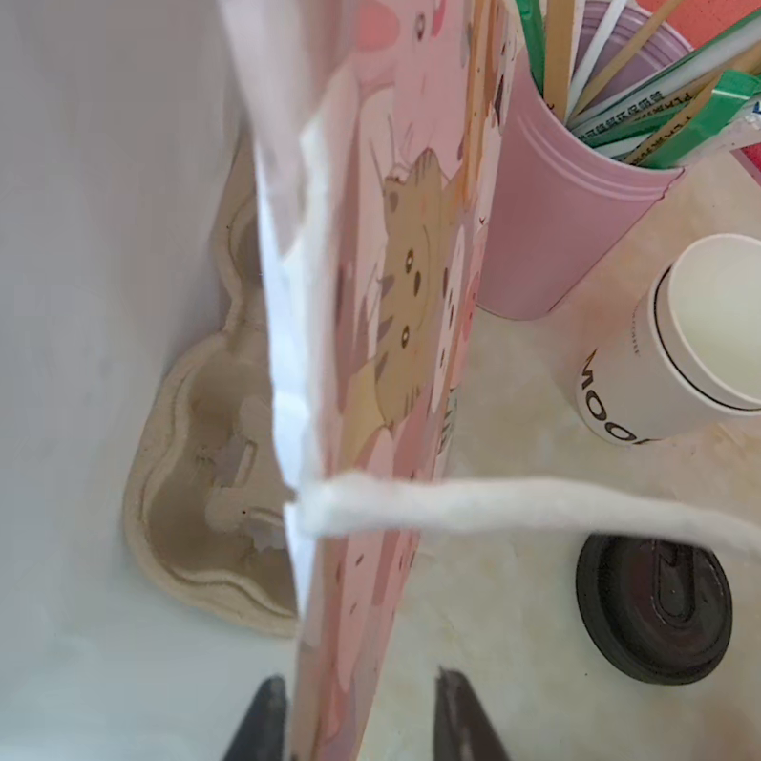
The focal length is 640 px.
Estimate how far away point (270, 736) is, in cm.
7.8
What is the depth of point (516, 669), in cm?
36.0
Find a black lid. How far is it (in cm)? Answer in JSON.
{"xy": [652, 590], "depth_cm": 36.1}
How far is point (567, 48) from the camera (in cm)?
29.0
